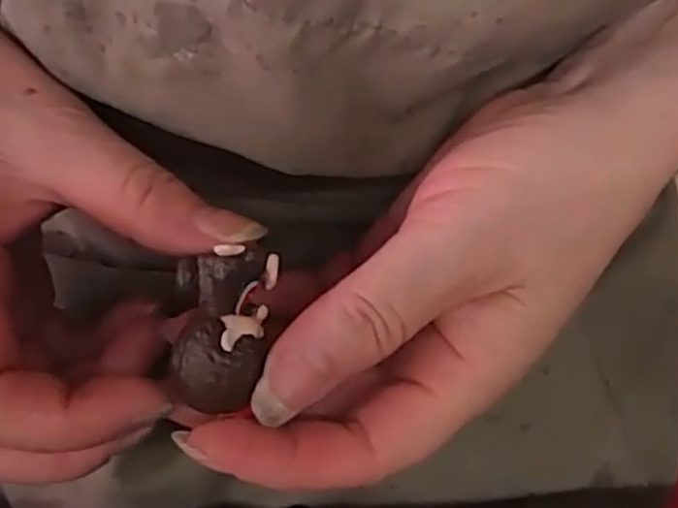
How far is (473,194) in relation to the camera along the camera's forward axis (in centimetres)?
17.9

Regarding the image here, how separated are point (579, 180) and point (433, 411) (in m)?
0.07

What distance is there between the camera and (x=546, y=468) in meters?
0.26

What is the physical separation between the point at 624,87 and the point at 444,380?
0.09m

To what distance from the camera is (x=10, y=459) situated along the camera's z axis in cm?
18.7

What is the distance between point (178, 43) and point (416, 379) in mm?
101

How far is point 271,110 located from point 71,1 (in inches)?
2.13

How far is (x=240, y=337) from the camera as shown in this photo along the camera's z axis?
18.0 centimetres

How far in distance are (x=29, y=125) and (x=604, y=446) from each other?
0.21 metres

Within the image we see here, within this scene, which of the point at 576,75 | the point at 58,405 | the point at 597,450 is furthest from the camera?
the point at 597,450

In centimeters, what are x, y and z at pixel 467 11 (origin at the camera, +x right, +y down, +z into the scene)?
(3.0, -5.7, 17.5)

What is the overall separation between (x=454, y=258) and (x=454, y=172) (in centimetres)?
2.4

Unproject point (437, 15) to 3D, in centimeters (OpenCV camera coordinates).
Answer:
(2.4, -5.7, 17.8)

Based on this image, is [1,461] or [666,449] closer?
[1,461]

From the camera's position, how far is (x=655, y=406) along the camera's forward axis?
274 millimetres

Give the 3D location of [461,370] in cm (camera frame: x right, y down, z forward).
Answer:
(3.1, 2.9, 18.7)

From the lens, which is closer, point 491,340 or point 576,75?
point 491,340

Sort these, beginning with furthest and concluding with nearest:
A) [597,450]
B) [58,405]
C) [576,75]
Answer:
[597,450] → [576,75] → [58,405]

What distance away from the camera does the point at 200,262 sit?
187mm

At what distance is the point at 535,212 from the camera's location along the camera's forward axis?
0.18m

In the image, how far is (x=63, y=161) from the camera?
0.627ft

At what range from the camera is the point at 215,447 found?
6.76 inches
